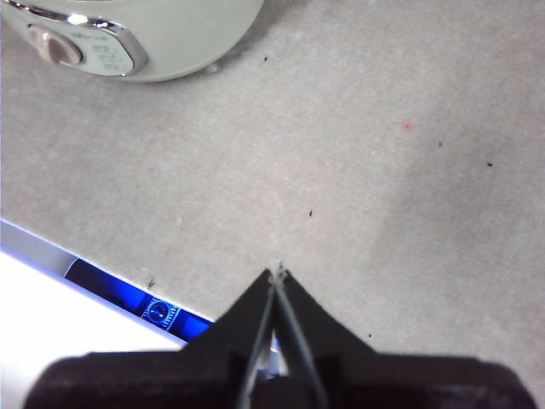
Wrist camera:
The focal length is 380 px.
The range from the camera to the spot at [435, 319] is 36.2 centimetres.
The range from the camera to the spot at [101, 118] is 38.2 centimetres.
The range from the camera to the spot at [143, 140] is 38.0 centimetres.
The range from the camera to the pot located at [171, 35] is 30.9 centimetres.
